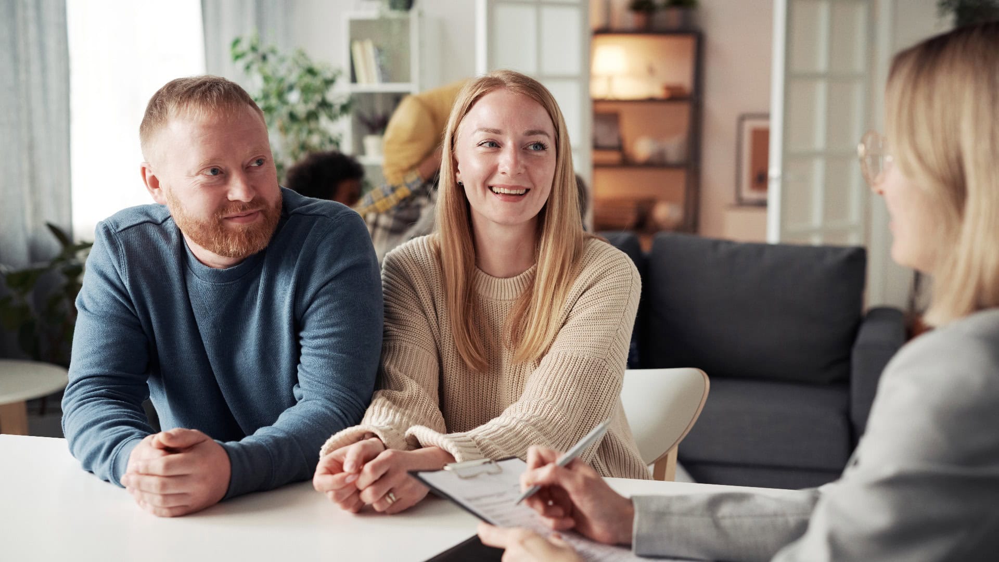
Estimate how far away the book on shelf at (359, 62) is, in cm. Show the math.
Edges: (355, 40), (363, 84)
Actual span ≈ 27.0 cm
Apparent span = √((363 − 355)² + (84 − 40)²) = 45 px
Focal length ≈ 840 px
Depth = focal length × actual span ÷ apparent span = 840 × 27.0 ÷ 45 = 504.0 cm
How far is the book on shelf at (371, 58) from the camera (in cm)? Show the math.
Edges: (368, 38), (375, 83)
Actual span ≈ 27.3 cm
Apparent span = √((375 − 368)² + (83 − 38)²) = 46 px
Depth = focal length × actual span ÷ apparent span = 840 × 27.3 ÷ 46 = 498.5 cm
